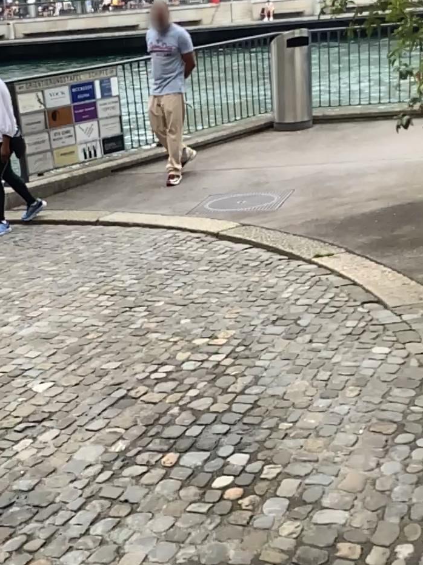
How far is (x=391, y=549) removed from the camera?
2930 millimetres

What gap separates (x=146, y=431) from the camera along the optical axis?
3920 mm

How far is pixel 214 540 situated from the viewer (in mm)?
3035

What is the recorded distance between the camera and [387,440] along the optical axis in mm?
3705

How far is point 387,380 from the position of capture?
429 centimetres

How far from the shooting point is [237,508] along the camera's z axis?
3239 mm

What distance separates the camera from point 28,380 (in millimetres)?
4584

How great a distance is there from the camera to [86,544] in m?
3.04
